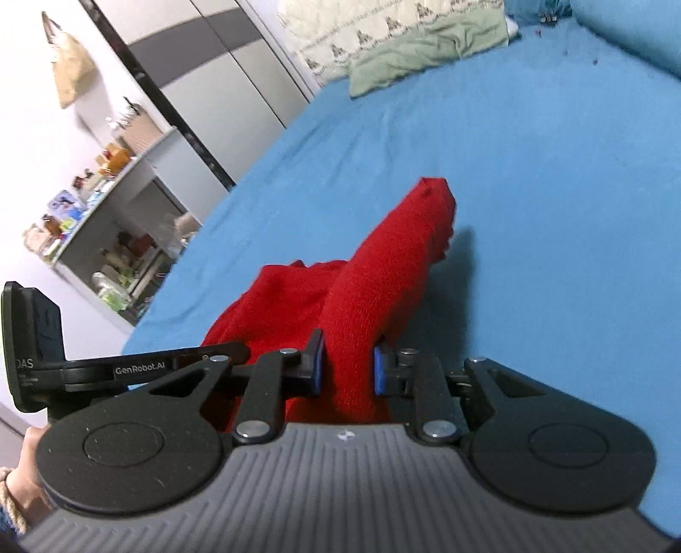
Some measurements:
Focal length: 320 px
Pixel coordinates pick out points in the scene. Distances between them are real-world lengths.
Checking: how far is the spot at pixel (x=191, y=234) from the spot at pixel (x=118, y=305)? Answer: 42.6 cm
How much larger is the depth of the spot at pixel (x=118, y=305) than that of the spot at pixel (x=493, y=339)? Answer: 72.6 cm
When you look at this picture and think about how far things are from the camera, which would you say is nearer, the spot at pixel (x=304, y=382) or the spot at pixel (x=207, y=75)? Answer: The spot at pixel (x=304, y=382)
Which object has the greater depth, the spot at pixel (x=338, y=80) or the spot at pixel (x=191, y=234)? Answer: The spot at pixel (x=338, y=80)
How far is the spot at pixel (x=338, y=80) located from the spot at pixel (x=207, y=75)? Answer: 58.3 cm
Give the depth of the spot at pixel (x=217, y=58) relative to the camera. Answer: 112.3 cm
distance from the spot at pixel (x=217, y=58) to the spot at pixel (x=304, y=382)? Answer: 157.2 cm
